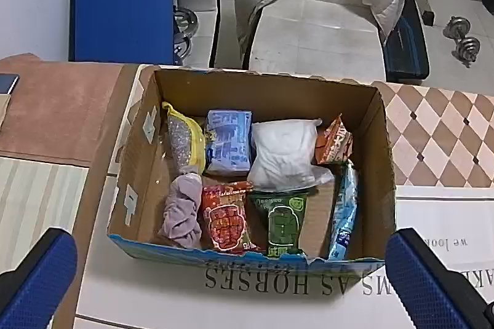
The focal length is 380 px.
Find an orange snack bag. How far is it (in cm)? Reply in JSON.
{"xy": [333, 141], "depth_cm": 50.4}
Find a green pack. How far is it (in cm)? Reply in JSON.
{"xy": [281, 223], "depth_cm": 46.6}
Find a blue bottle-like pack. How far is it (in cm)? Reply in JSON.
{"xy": [342, 214], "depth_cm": 48.9}
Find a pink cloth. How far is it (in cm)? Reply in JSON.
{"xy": [180, 211], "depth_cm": 46.8}
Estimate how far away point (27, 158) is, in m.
0.58
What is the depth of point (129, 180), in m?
0.47
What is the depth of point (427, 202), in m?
0.53
